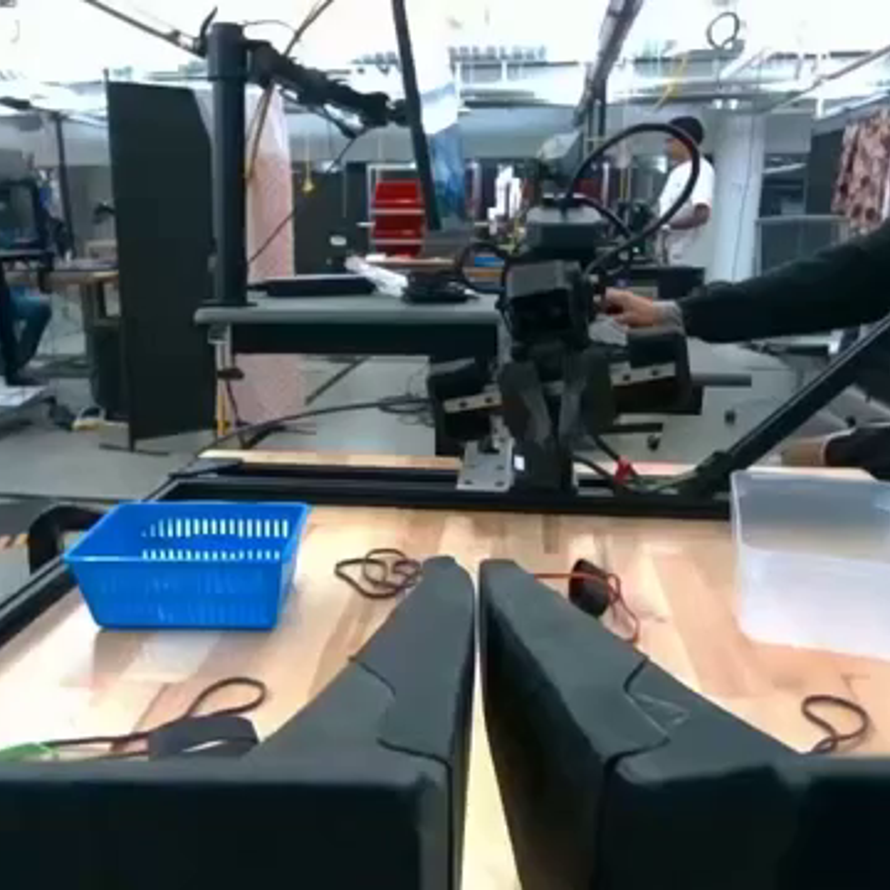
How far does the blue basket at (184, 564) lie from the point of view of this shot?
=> 52.6 centimetres
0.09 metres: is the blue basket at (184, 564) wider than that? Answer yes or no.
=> Yes
